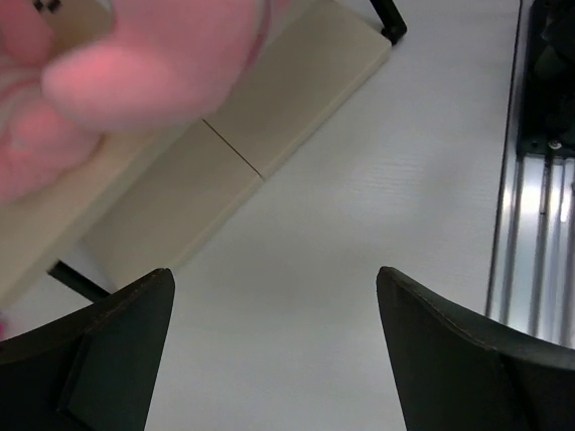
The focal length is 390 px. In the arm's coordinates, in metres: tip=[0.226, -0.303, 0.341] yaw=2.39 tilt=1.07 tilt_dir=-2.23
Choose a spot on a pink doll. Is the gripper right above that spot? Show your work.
Pink doll: at (11, 142)
Spot straight below the gripper: (322, 296)
Gap right in the picture ≈ -0.175 m
Gap up in the picture ≈ 0.090 m
Picture right, in the arm's axes = (cos(yaw), sin(yaw)) = (cos(2.39), sin(2.39)) = (-0.731, 0.683)
Picture up, in the arm's axes = (-sin(yaw), cos(yaw)) = (-0.683, -0.731)
Move = gap right × picture right + gap up × picture up = -0.175 × (-0.731, 0.683) + 0.090 × (-0.683, -0.731) = (0.066, -0.185) m
Target = tip + move = (0.226, -0.303) + (0.066, -0.185) = (0.292, -0.488) m
Length of the move = √(0.066² + (-0.185)²) = 0.196 m
Lined up (within 0.02 m)? 0.196 ≥ 0.02, so no
